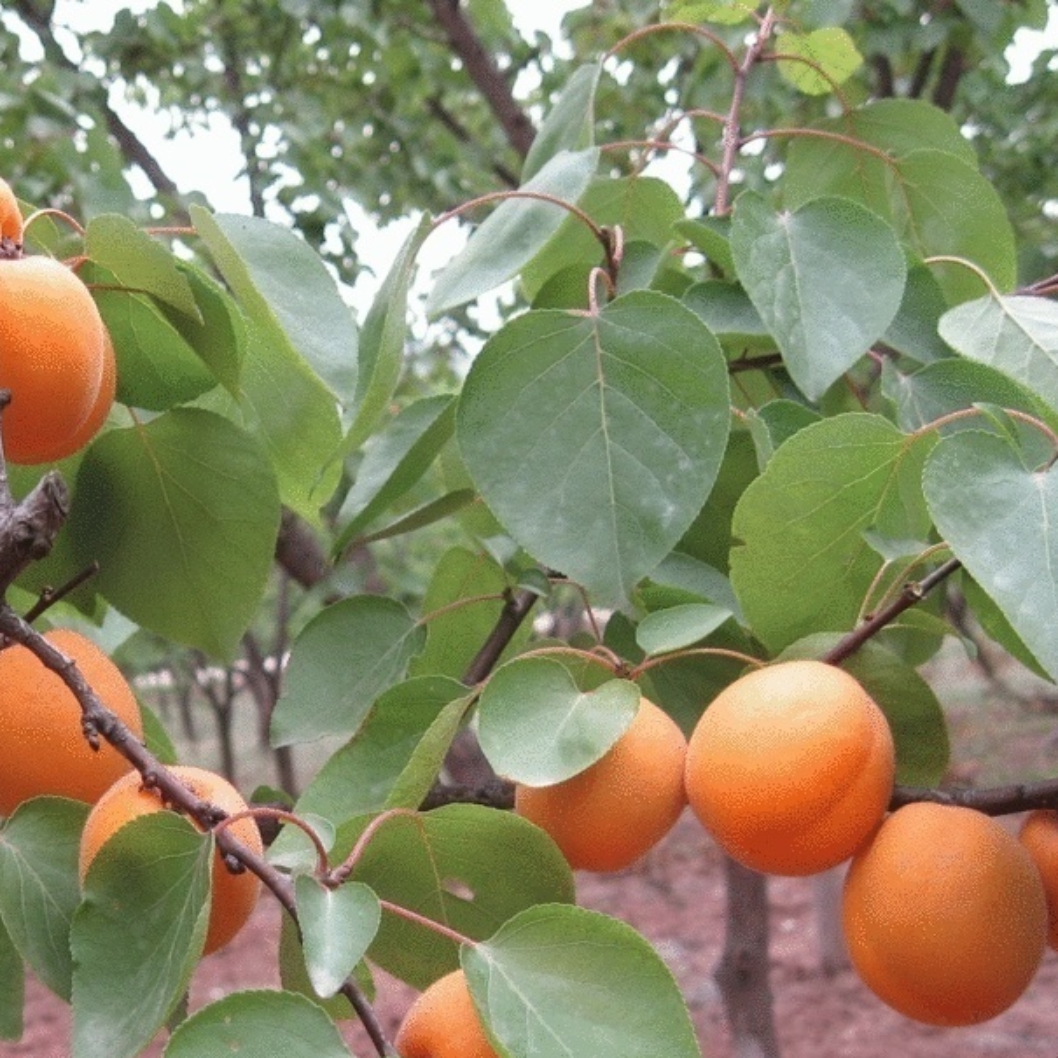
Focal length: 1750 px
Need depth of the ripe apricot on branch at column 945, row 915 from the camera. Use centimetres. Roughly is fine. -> 37 cm or so.
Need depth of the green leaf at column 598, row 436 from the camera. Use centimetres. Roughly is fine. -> 41 cm or so.
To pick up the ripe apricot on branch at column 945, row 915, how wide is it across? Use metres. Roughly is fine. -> 0.04 m or so.
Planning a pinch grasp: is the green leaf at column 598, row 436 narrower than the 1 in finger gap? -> No
